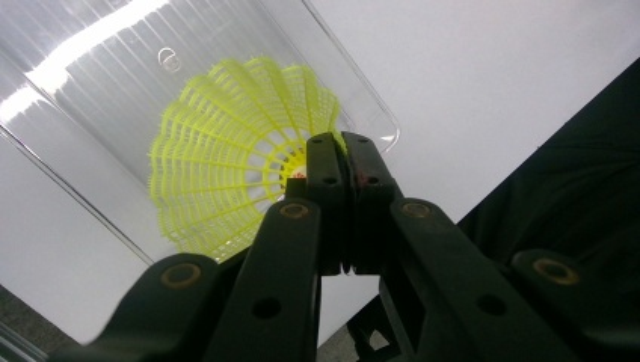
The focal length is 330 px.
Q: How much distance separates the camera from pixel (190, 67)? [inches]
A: Around 9.1in.
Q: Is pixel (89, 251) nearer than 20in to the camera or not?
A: yes
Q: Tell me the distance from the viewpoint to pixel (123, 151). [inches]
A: It's about 9.0in away.
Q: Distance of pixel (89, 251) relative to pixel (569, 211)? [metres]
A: It comes to 0.461m.
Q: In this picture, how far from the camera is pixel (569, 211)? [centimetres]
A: Somewhere near 36.1cm.
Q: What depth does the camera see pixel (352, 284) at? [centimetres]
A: It's 28.8cm away.
